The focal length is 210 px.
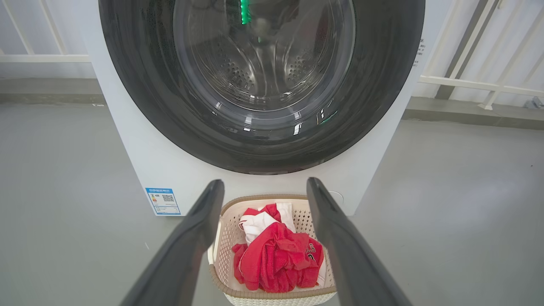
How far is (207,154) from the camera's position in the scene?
44.7 cm

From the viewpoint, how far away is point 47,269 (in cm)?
44.5

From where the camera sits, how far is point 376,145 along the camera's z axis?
0.448 meters

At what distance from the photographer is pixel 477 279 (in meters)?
0.568

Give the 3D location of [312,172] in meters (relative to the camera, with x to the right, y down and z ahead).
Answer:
(0.101, 0.027, 0.506)

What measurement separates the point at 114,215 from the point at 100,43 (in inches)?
18.10

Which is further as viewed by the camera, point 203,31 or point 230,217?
point 230,217

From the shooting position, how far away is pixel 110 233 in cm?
53.5

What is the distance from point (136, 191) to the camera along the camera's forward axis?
0.649 meters

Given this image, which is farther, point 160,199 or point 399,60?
point 160,199

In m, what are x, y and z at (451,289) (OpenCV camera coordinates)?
(0.498, 0.353, 0.537)

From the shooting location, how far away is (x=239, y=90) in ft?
1.385

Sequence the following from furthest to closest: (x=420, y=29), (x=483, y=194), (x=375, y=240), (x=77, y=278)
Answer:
(x=483, y=194) > (x=375, y=240) > (x=77, y=278) > (x=420, y=29)

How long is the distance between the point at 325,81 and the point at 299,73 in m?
0.055

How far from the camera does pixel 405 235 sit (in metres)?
0.658

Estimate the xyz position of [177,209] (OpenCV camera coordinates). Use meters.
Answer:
(-0.265, 0.136, 0.582)

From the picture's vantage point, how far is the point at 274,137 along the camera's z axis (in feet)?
1.494

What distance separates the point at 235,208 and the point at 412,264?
537 mm

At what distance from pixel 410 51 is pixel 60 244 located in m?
0.869

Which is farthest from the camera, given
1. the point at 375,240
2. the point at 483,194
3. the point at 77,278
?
the point at 483,194

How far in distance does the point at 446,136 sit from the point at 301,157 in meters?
1.297

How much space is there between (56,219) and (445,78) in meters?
1.922
